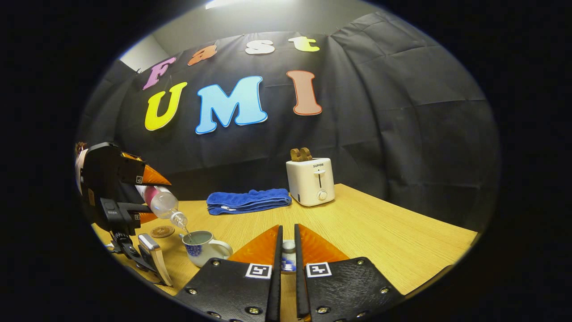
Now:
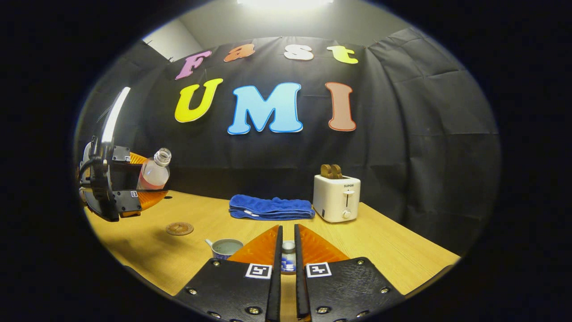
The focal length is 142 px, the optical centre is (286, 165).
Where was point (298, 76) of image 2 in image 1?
[260, 69]
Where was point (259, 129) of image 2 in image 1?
[225, 124]
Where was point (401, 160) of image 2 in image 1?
[372, 136]
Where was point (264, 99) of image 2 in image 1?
[228, 95]
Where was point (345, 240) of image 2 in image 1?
[324, 222]
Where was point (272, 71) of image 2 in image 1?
[234, 68]
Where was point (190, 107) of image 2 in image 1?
[158, 114]
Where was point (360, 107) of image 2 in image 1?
[325, 90]
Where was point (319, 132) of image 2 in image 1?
[285, 119]
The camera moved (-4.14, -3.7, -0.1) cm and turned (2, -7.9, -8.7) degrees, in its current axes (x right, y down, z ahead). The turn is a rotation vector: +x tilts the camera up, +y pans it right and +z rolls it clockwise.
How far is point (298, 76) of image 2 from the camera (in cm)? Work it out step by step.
Match in image 1: (260, 69)
Lens distortion: too large to triangulate
Depth: about 67.5 cm
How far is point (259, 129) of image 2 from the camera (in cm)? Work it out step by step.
Match in image 1: (225, 124)
Lens distortion: too large to triangulate
Depth: about 66.1 cm
